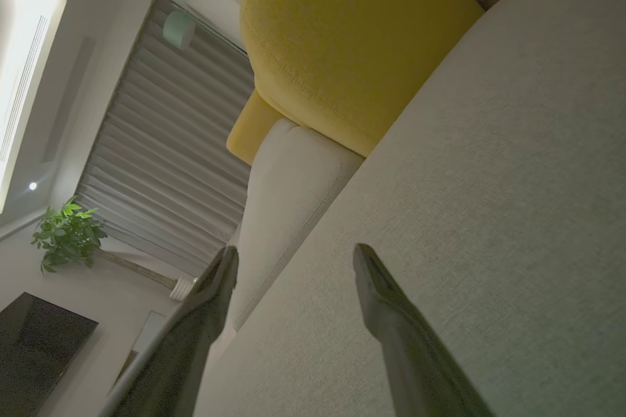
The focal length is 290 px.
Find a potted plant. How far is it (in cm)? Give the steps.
Pixel: (69, 231)
Opposite edges: (37, 247), (105, 222)
Span in the image = √((105 - 37)² + (247 - 222)²) = 72 px
True span ≈ 77.0 cm
Distance = focal length × true span / span in the image = 290 × 77.0 / 72 = 310.1 cm
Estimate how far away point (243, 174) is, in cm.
386.5
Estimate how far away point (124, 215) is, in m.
3.971
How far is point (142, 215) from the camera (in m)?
3.993
